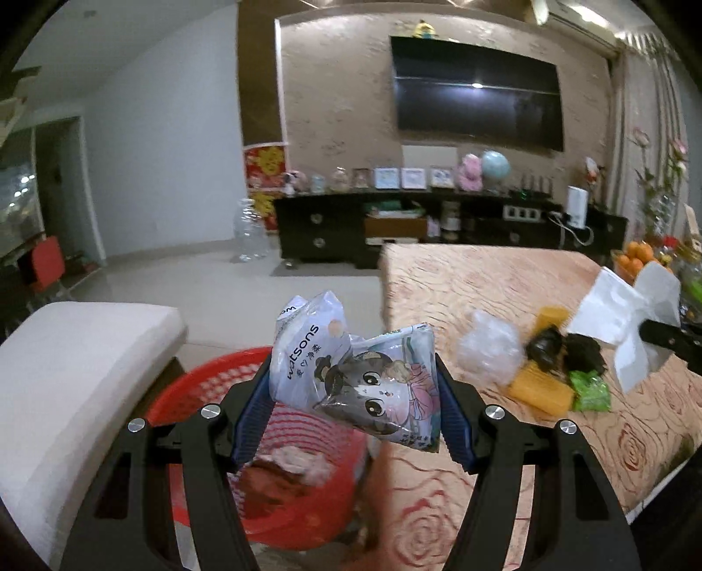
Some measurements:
Does the photo show a dark TV cabinet?
Answer: Yes.
Could you tell me how far apart the point at 550,138 and the point at 557,227 really are?
Answer: 0.71 metres or so.
Which is closest to the camera between the point at 233,199 and the point at 582,280?
Answer: That's the point at 582,280.
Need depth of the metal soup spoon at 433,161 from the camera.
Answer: The camera can't see the metal soup spoon from here.
